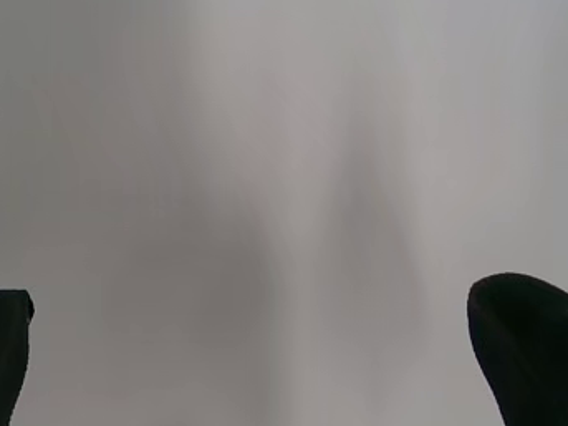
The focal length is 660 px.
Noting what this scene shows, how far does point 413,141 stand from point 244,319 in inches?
2.36

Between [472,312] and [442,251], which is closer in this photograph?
[472,312]

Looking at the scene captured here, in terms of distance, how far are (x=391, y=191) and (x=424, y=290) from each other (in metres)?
0.03

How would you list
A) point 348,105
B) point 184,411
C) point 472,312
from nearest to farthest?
1. point 472,312
2. point 184,411
3. point 348,105

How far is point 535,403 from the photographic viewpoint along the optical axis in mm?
79

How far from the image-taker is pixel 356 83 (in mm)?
166

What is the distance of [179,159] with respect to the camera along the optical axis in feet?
0.49

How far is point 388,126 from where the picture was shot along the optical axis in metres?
0.16

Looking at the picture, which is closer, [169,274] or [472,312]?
[472,312]

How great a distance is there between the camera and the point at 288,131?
158 mm

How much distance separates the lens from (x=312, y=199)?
6.00 inches

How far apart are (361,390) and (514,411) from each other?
5.6cm

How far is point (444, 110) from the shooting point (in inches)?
6.56

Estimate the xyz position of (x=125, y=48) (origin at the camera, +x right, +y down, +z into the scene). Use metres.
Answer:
(-0.039, -0.040, 0.160)

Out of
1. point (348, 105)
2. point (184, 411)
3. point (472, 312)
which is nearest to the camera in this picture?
point (472, 312)

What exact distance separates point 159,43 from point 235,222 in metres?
0.05

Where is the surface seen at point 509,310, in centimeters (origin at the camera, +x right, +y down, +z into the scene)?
(3.0, 1.3, 8.9)

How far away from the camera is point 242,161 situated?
0.15 metres

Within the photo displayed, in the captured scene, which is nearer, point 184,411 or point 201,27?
point 184,411

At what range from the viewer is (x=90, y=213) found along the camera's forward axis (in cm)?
14.5

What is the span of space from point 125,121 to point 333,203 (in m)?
0.05

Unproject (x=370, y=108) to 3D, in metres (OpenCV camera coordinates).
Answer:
(0.021, -0.025, 0.164)
